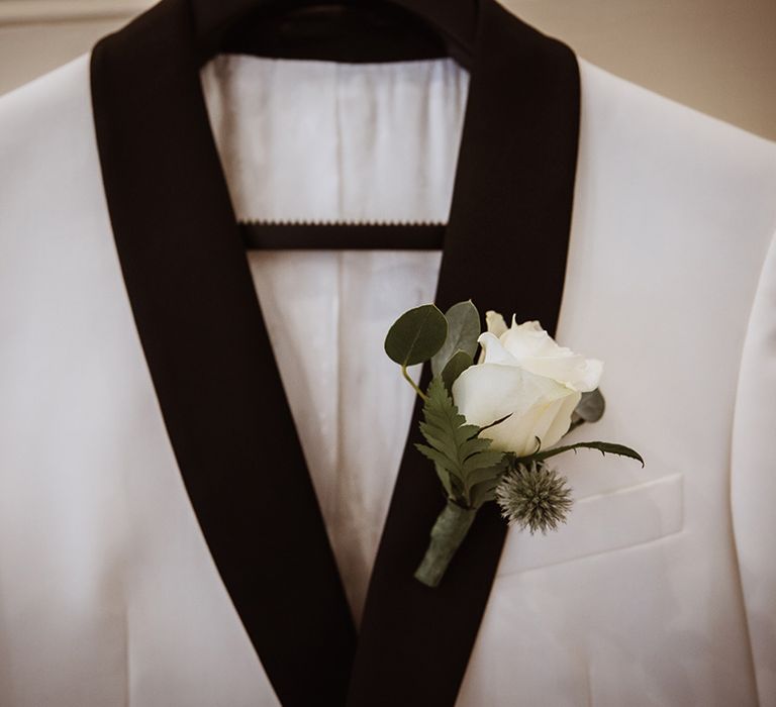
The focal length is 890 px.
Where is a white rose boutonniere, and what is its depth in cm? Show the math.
Pixel: (494, 418)
Opposite edges: (472, 303), (510, 523)
Size in pixels = √((510 - 472)² + (523 - 303)²) = 223 px
Physical size ≈ 9.9 cm
Distance from the camera = focal length · physical size / size in pixels = 890 · 9.9 / 223 = 39.5 cm
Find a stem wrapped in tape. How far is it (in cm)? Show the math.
Pixel: (445, 542)
Opposite edges: (424, 584), (462, 507)
Size in pixels = √((462 - 424)² + (584 - 507)²) = 86 px
Physical size ≈ 4.3 cm
Distance from the camera = focal length · physical size / size in pixels = 890 · 4.3 / 86 = 44.5 cm
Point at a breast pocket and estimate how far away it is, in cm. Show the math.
Pixel: (601, 526)
Opposite edges: (498, 567), (682, 496)
Size in pixels = √((682 - 498)² + (567 - 496)²) = 197 px
Physical size ≈ 10.8 cm
Distance from the camera = focal length · physical size / size in pixels = 890 · 10.8 / 197 = 48.8 cm
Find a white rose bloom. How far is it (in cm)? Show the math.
Pixel: (523, 386)
Opposite edges: (456, 404), (602, 364)
Size in pixels = √((602 - 456)² + (404 - 364)²) = 151 px
Physical size ≈ 6.6 cm
Distance from the camera = focal length · physical size / size in pixels = 890 · 6.6 / 151 = 38.9 cm
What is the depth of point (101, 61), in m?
0.488
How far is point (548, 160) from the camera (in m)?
0.504
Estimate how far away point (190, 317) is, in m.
0.475
